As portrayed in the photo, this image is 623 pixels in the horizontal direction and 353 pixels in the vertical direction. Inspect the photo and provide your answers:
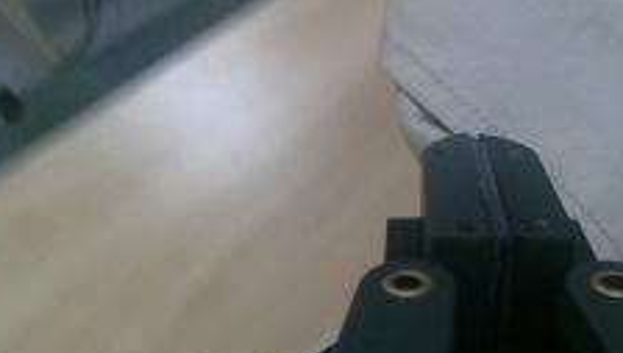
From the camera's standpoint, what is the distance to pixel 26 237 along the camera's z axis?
0.927ft

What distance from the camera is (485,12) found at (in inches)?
6.20

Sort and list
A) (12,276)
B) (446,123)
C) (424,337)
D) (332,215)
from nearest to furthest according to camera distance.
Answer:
(424,337), (446,123), (332,215), (12,276)

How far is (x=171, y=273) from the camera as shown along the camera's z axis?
25.1 cm

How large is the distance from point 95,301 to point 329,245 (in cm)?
9.2

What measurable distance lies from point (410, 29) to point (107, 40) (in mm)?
1481

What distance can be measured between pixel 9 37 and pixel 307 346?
5.393 feet

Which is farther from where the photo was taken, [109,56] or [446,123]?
[109,56]

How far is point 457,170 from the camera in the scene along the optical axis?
0.310 feet

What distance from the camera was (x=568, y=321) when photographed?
0.066 m

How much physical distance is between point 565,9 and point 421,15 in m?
0.040

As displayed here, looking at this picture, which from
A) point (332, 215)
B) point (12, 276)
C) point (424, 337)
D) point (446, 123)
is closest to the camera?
point (424, 337)

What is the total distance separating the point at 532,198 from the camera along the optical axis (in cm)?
8.4

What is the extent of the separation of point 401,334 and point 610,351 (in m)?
0.021

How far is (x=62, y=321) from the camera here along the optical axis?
25.0 cm

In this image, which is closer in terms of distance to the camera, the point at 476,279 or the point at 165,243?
the point at 476,279

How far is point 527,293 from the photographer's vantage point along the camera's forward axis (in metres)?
0.077

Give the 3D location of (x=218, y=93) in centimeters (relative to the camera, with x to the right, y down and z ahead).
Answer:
(-4.5, -4.2, 31.2)

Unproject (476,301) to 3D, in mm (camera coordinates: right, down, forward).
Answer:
(22, 17, 79)

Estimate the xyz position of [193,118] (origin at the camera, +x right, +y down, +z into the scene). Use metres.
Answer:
(-0.055, -0.029, 0.305)

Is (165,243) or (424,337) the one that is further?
(165,243)

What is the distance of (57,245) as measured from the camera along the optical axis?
27.5 centimetres

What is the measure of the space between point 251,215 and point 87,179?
86mm
